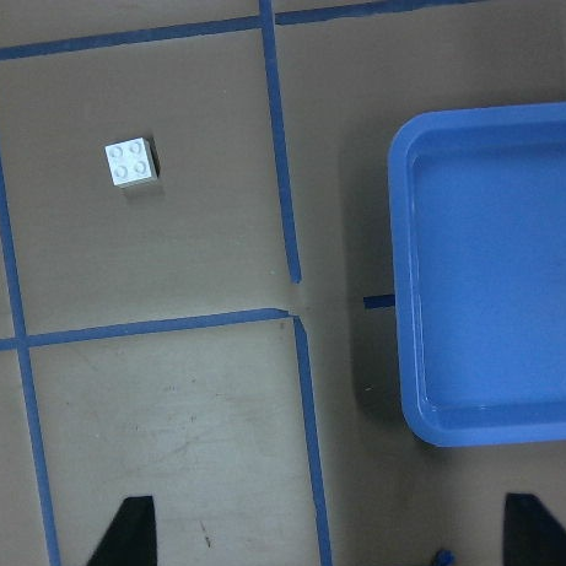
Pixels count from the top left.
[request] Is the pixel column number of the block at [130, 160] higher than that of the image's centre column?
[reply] no
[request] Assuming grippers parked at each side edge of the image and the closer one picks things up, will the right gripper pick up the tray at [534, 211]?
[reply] yes
